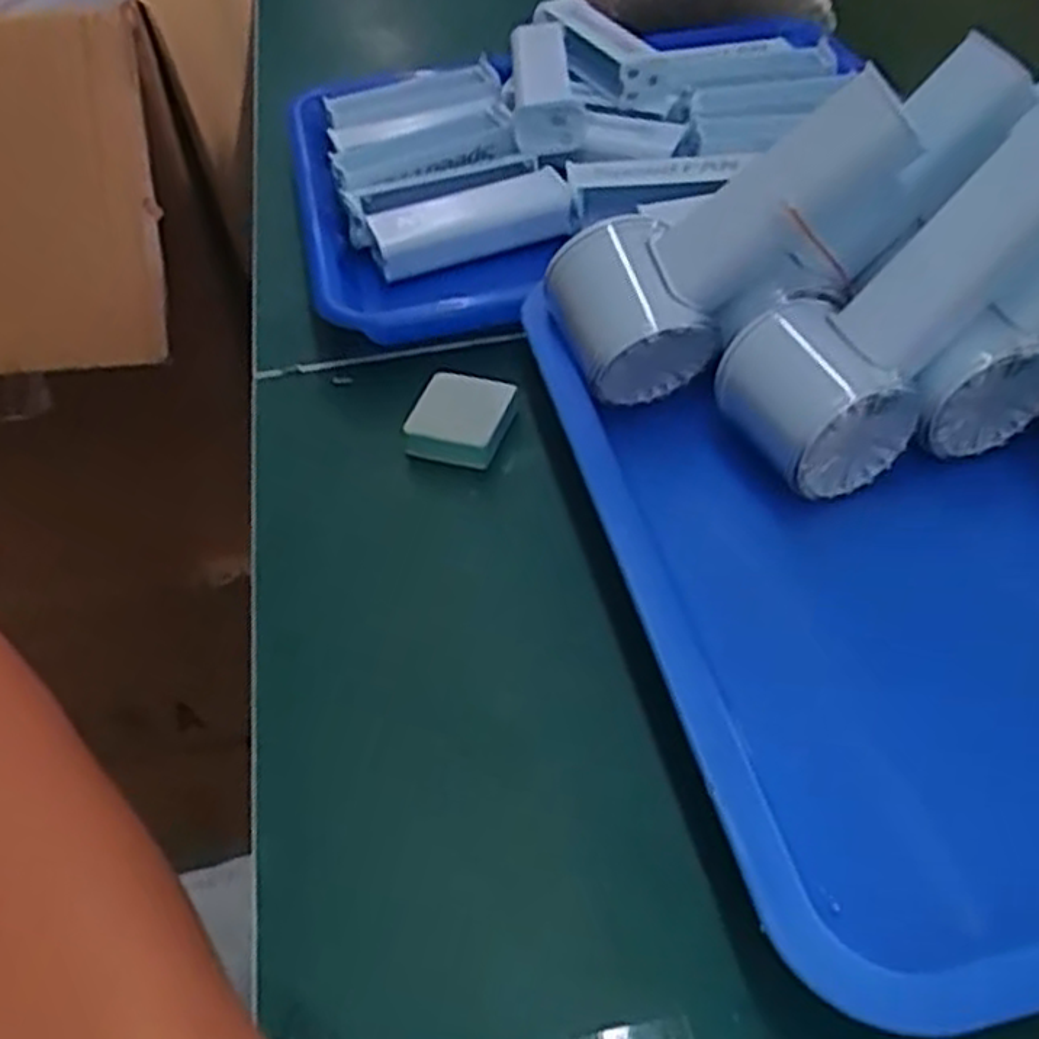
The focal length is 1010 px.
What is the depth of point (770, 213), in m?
0.355
